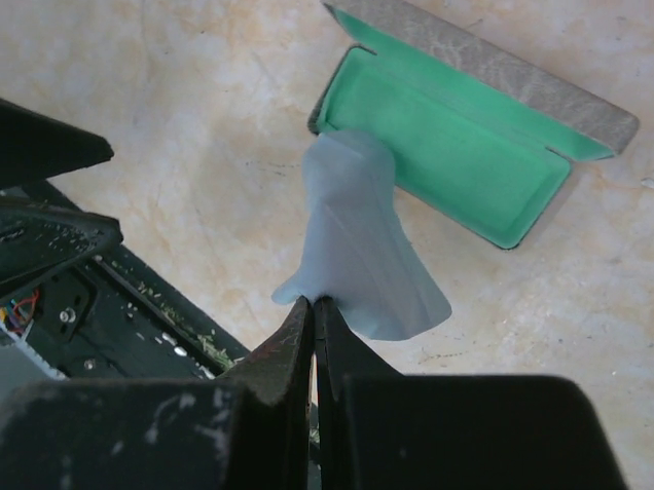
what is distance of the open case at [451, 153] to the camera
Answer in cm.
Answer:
approximately 26.6 centimeters
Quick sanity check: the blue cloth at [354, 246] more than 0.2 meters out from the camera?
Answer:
nope
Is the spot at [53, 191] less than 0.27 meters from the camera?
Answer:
nope
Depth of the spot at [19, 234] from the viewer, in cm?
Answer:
approximately 15.4 centimeters
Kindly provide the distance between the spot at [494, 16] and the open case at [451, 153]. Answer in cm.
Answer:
approximately 8.7 centimeters
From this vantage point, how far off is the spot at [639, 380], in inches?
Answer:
approximately 9.9 inches
